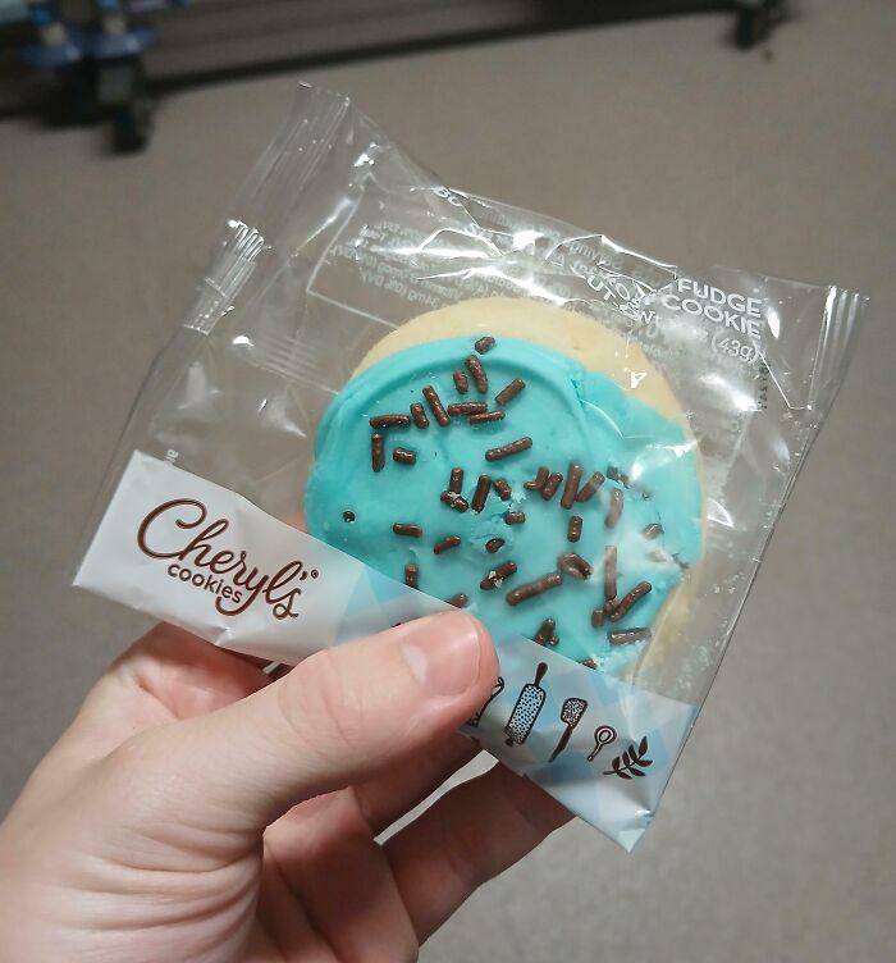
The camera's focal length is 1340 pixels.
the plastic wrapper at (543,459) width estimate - 12.0 centimeters
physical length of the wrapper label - 11.6 centimeters
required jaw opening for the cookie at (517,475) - 7.2 centimeters
